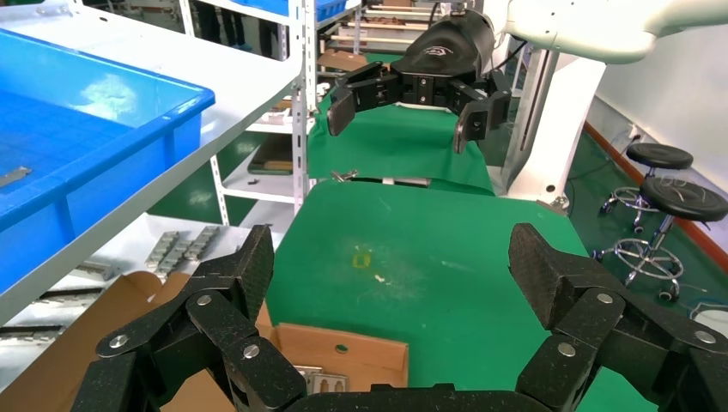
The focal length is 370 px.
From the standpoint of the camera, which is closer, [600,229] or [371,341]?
[371,341]

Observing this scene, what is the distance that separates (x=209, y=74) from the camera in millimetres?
632

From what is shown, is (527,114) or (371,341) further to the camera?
(527,114)

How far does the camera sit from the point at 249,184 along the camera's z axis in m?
1.813

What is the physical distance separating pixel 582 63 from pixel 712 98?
1.333 meters

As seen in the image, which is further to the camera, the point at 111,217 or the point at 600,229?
the point at 600,229

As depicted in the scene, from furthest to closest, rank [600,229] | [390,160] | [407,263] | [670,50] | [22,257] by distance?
[670,50] → [600,229] → [390,160] → [407,263] → [22,257]

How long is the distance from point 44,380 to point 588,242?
2.410 meters

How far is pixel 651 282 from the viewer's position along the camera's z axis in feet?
6.168

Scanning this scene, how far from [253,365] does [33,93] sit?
1.775 feet

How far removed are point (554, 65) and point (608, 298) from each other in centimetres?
181.8

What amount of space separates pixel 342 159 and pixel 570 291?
133.1 centimetres

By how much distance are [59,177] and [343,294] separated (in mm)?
436

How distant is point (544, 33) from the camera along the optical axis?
519mm

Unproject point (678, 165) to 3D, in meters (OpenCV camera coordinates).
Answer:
(1.739, -0.252, 2.050)

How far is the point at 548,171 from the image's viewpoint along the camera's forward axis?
1858 mm

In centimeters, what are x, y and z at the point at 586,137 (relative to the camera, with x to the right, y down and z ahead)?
(210.7, -69.4, 352.4)

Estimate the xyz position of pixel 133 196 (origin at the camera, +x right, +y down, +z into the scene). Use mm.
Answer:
(-201, -13, 323)

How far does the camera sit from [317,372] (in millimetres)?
486

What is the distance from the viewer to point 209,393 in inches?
16.53

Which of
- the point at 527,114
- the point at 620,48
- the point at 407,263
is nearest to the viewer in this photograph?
the point at 620,48

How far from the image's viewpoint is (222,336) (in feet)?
0.305

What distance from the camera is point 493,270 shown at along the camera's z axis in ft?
2.239
